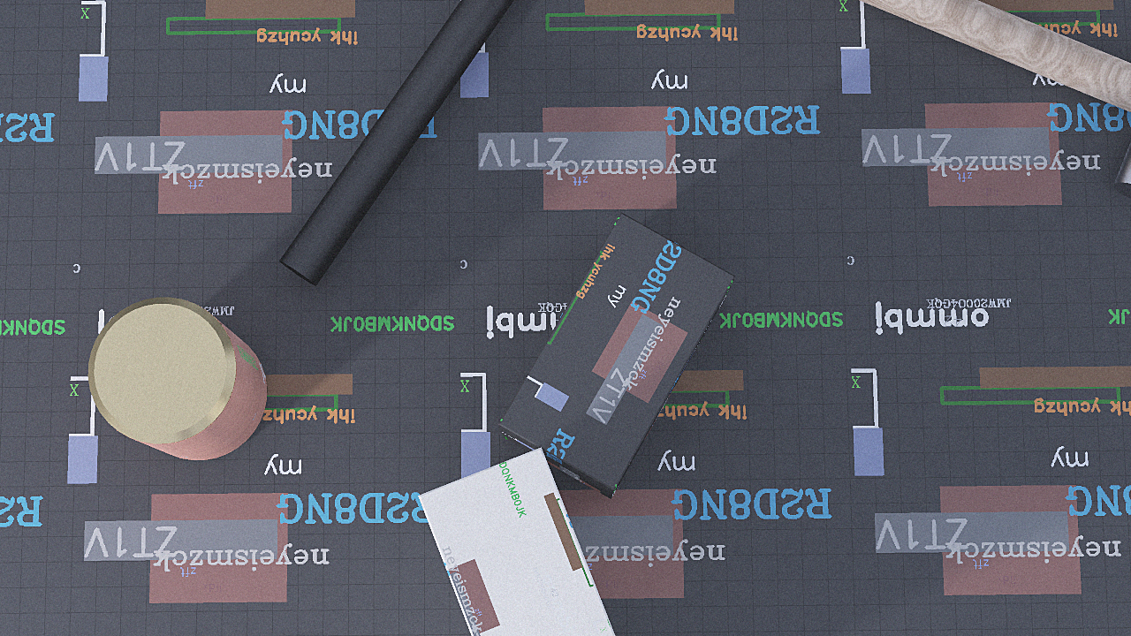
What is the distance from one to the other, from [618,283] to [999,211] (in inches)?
9.26

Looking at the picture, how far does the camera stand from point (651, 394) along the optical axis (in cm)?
100.0

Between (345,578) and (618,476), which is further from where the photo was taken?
(345,578)

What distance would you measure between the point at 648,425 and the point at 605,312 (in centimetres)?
6.3

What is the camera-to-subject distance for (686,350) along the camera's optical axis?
3.291 ft

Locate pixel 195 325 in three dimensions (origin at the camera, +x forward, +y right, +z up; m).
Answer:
(0.970, -0.185, -0.004)

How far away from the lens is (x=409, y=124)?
107.4cm

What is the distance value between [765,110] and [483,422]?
238 millimetres

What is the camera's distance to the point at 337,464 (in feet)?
3.51

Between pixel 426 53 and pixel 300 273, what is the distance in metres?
0.14

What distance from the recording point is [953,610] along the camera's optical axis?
3.467ft

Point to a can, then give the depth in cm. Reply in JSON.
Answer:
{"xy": [177, 379], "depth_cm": 96.6}

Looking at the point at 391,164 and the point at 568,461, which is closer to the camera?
the point at 568,461

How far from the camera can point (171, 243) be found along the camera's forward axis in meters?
1.09

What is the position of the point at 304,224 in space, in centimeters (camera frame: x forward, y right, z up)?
(107.4, -14.4, 5.2)

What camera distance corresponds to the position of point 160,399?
3.163ft

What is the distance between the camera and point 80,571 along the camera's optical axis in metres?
1.06

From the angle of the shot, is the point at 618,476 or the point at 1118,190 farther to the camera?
the point at 1118,190
